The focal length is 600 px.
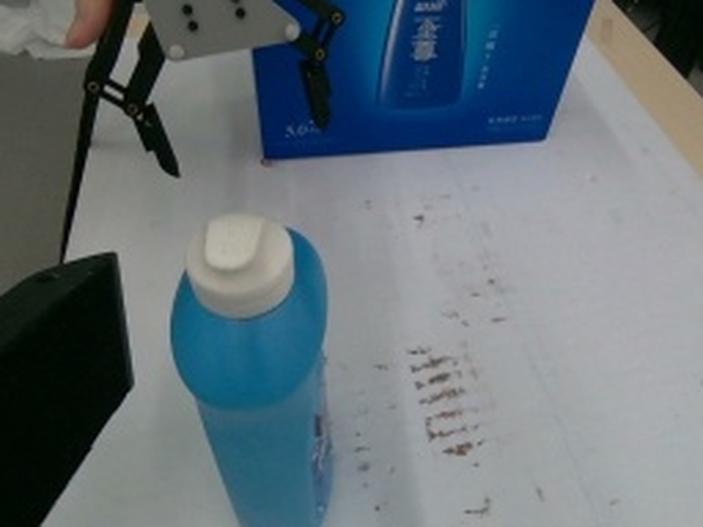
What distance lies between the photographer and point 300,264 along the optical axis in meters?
0.203

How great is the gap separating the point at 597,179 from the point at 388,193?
0.572 feet

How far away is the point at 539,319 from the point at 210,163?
284 mm

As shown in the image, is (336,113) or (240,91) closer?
(336,113)

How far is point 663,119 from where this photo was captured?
1.851 ft

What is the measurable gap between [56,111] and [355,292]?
1457mm

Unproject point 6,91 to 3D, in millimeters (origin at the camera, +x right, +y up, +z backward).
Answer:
(-937, 468, -1612)

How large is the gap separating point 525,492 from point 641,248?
0.215m

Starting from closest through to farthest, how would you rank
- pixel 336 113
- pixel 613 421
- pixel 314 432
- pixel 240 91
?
pixel 314 432 → pixel 613 421 → pixel 336 113 → pixel 240 91

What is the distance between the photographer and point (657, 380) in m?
0.368

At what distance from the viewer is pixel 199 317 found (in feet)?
0.608

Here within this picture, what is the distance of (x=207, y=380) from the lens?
18.6 cm

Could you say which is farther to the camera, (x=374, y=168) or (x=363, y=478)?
(x=374, y=168)

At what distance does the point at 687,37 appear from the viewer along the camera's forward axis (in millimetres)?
1509

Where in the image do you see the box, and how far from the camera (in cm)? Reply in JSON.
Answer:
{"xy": [440, 34], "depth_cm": 42.0}

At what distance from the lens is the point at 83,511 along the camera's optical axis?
0.315 meters

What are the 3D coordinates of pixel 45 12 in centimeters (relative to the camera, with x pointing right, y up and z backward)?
(-89.4, 73.6, -172.0)

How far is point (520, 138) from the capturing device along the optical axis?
1.670 feet

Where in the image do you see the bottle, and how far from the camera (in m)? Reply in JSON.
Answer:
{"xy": [254, 374], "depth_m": 0.185}
